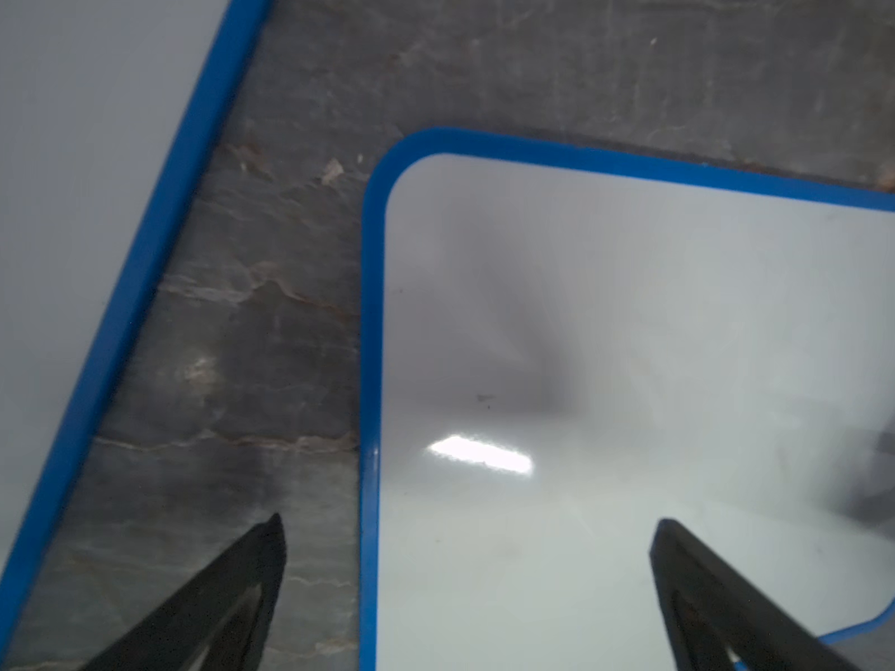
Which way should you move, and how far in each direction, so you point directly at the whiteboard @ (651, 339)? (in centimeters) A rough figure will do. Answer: Right by 7 centimetres, up by 3 centimetres
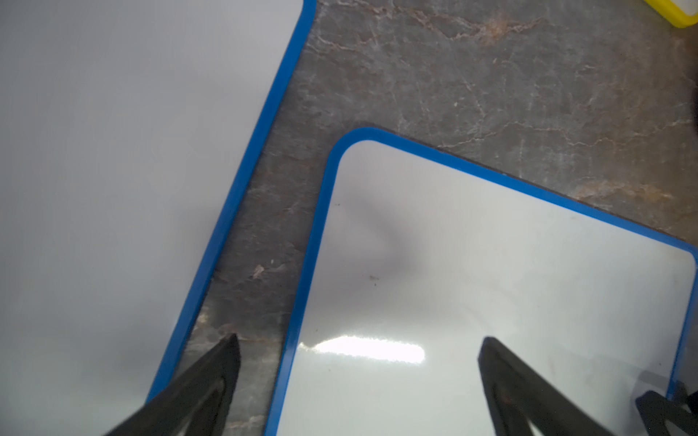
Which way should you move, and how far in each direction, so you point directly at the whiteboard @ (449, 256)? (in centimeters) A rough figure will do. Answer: Right by 5 centimetres, up by 1 centimetre
